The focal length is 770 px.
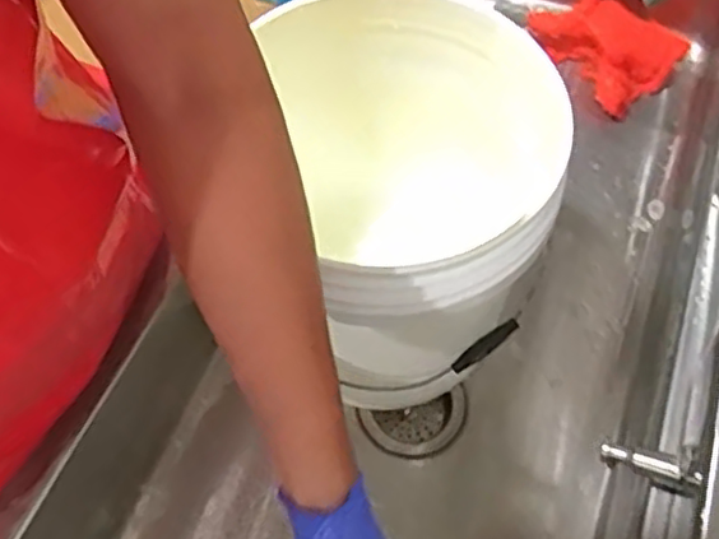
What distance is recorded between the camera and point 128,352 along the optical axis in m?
0.672

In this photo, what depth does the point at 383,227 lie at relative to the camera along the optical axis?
2.648ft

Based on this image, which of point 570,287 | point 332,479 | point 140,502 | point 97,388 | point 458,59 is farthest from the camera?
point 570,287

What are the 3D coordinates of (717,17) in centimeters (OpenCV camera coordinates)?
(47.9, -33.8, 100.9)

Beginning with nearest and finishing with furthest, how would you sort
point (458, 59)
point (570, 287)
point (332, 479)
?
point (332, 479) → point (458, 59) → point (570, 287)

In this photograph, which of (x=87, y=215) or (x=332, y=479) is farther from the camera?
(x=332, y=479)

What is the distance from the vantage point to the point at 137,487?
2.565ft

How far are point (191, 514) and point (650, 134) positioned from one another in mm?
729

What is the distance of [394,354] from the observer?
0.688 metres

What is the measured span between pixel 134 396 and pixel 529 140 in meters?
0.483

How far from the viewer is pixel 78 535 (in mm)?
758

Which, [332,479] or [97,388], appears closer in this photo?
[332,479]

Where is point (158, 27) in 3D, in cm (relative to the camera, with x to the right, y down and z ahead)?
(-9.3, -11.3, 35.6)

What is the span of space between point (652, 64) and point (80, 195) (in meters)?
0.865

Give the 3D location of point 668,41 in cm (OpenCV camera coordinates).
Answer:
(42.9, -31.7, 104.6)

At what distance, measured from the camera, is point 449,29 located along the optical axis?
68.2 cm

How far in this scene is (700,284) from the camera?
66.9 centimetres

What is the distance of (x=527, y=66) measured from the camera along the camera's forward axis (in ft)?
2.134

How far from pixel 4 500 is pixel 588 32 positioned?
87.1 centimetres

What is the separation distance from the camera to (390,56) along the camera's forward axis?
0.728m

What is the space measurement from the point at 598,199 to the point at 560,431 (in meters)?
0.310

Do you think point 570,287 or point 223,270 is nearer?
point 223,270

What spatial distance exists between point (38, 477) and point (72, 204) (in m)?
0.298
